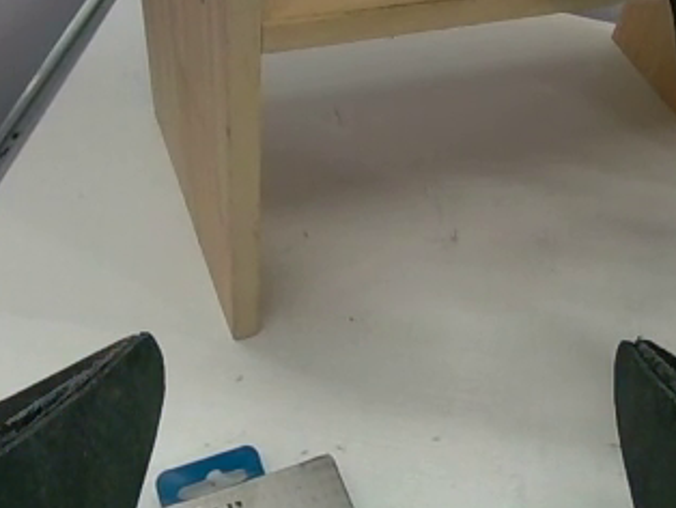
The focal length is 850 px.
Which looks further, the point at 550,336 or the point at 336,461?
the point at 550,336

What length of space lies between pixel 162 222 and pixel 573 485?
28.9cm

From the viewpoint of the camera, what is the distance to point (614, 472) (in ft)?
1.473

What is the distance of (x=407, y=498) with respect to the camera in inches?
17.03

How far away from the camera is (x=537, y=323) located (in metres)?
0.508

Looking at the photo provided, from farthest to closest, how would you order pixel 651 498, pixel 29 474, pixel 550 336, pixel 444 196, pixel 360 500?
1. pixel 444 196
2. pixel 550 336
3. pixel 360 500
4. pixel 651 498
5. pixel 29 474

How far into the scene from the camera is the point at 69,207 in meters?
0.539

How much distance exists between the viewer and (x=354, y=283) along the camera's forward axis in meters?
0.517

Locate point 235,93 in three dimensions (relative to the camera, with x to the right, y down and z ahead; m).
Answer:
(-0.040, -0.065, 0.347)

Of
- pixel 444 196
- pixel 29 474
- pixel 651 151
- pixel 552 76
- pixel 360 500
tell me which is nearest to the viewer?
pixel 29 474

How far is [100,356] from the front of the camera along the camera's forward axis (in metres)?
0.134

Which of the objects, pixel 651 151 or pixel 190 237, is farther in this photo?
pixel 651 151

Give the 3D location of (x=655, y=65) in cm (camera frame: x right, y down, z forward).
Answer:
(25.3, -15.0, 65.4)

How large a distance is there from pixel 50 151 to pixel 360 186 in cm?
20.2

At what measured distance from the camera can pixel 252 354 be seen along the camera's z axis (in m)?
0.481

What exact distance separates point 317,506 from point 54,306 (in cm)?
19.9

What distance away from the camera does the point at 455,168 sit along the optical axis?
1.923ft

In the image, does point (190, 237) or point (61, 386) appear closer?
point (61, 386)

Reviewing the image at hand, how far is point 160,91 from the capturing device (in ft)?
1.758

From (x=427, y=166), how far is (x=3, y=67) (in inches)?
11.88

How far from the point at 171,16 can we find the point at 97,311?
17.0 centimetres

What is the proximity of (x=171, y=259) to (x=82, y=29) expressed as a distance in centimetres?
26.1

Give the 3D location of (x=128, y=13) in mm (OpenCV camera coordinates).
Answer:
(-159, -184, 664)
